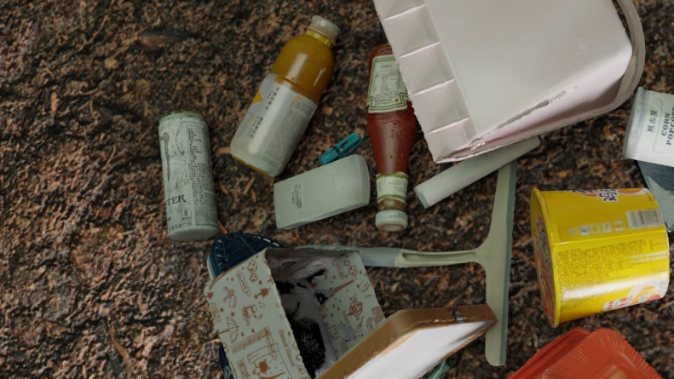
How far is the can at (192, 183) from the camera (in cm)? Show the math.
Edges: (182, 112), (194, 240)
True span across the line of sight ≈ 15.2 cm
Span in pixels = sqrt((194 - 182)^2 + (240 - 112)^2) = 129 px
Focal length ≈ 780 px
Distance = focal length * true span / span in pixels = 780 * 15.2 / 129 = 91.9 cm
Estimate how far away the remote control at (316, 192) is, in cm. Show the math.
Edges: (274, 207), (370, 177)
True span across the line of sight ≈ 11.1 cm
Span in pixels = sqrt((370 - 274)^2 + (207 - 177)^2) = 101 px
Distance = focal length * true span / span in pixels = 780 * 11.1 / 101 = 85.7 cm
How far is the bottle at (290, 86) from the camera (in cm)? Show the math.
Edges: (327, 19), (249, 167)
True span across the line of sight ≈ 19.2 cm
Span in pixels = sqrt((327 - 249)^2 + (167 - 19)^2) = 167 px
Distance = focal length * true span / span in pixels = 780 * 19.2 / 167 = 89.7 cm
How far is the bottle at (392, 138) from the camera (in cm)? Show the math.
Edges: (388, 45), (387, 231)
True span across the line of sight ≈ 20.3 cm
Span in pixels = sqrt((388 - 387)^2 + (231 - 45)^2) = 186 px
Distance = focal length * true span / span in pixels = 780 * 20.3 / 186 = 85.1 cm
